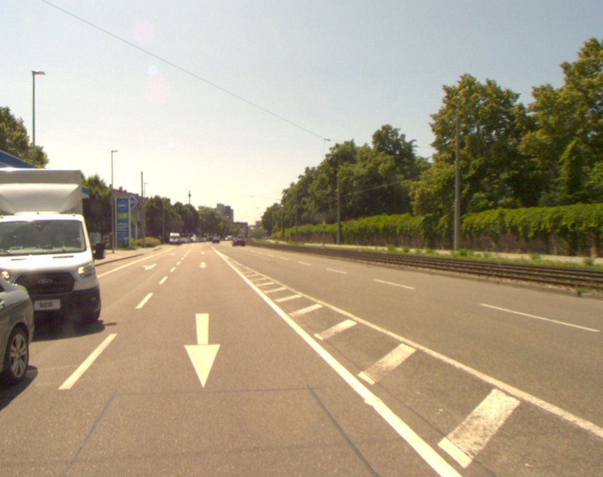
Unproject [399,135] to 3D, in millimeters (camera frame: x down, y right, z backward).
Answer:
(-15559, 13611, -78964)

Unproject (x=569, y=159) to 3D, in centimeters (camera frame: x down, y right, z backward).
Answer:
(-490, 1595, -3465)

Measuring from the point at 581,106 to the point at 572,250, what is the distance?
536 inches

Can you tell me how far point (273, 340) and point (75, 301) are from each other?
3401 mm

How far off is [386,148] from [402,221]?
29915 millimetres

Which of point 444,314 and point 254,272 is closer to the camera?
point 444,314

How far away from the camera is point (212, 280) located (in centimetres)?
1801

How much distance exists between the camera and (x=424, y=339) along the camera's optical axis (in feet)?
26.1

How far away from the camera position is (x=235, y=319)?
31.9 ft

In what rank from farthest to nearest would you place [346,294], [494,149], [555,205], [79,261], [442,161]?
[442,161] → [494,149] → [555,205] → [346,294] → [79,261]

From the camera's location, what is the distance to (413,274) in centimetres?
2115

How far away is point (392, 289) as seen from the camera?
15153 mm

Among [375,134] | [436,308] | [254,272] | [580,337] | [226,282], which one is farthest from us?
[375,134]

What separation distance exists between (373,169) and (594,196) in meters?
37.8

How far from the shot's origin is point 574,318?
416 inches

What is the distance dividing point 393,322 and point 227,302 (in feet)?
14.4

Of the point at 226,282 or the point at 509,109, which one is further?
the point at 509,109

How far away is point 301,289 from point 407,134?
67.1m

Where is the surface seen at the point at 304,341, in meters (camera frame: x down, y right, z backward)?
(1.61, -0.03, -7.74)

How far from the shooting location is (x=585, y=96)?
132 feet

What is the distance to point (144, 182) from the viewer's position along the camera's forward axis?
6612 cm

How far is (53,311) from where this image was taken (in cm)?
733

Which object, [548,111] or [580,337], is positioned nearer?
[580,337]
